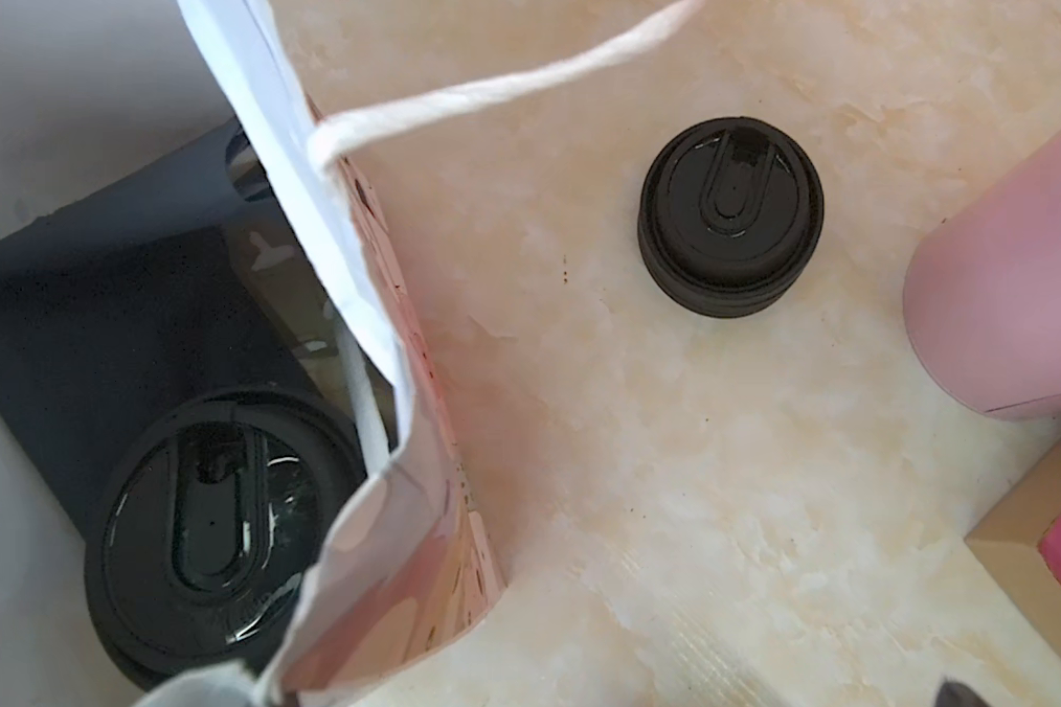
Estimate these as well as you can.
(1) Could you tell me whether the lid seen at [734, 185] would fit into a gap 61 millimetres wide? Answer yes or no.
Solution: No.
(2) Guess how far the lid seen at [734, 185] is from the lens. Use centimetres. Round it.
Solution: 33
